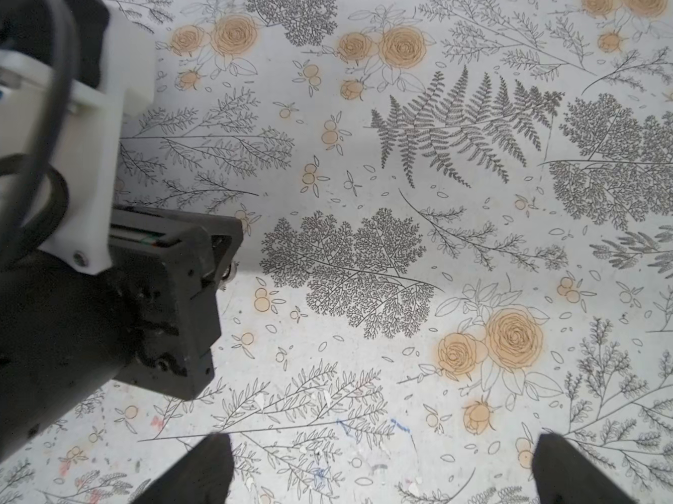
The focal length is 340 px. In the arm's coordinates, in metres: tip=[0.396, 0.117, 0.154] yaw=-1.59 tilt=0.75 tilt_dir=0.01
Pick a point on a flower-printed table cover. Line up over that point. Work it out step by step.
Flower-printed table cover: at (536, 167)
Where the gripper would land: (388, 403)
Gap right in the picture ~ 0.113 m
Gap up in the picture ~ 0.161 m
Picture right, in the arm's axes = (cos(yaw), sin(yaw)) = (cos(-1.59), sin(-1.59)) = (-0.019, -1.000)
Picture up, in the arm's axes = (-sin(yaw), cos(yaw)) = (1.000, -0.019)
Move = gap right * picture right + gap up * picture up = 0.113 * (-0.019, -1.000) + 0.161 * (1.000, -0.019) = (0.159, -0.116) m
Goal = tip + move = (0.396, 0.117) + (0.159, -0.116) = (0.555, 0.001) m
Length of the move = sqrt(0.159**2 + (-0.116)**2) = 0.197 m
Lined up already (within 0.02 m)? 0.197 >= 0.02, so no
